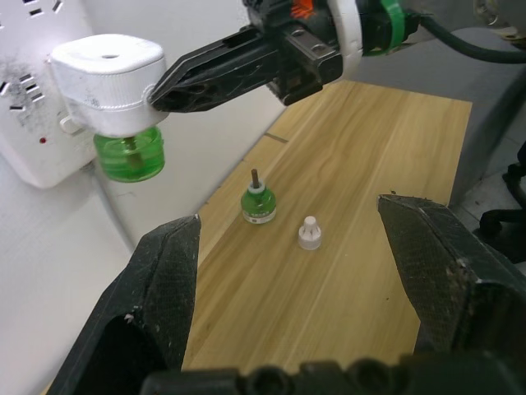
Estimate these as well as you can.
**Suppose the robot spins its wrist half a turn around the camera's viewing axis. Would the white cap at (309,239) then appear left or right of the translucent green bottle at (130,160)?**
Left

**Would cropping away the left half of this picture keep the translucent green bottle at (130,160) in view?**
No

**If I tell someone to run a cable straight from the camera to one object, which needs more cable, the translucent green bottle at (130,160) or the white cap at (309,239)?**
The white cap

